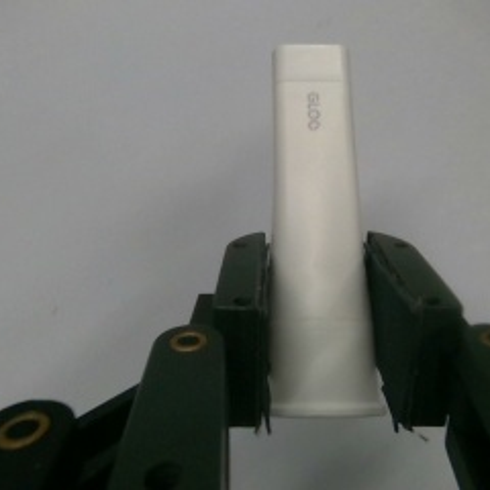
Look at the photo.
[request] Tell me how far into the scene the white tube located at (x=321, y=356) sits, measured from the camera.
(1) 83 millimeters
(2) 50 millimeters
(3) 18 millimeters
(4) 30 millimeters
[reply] (1) 83 millimeters
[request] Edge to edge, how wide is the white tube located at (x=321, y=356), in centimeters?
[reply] 1.7 centimeters
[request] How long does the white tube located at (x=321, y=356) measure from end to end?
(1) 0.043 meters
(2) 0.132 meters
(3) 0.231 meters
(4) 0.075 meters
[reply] (4) 0.075 meters
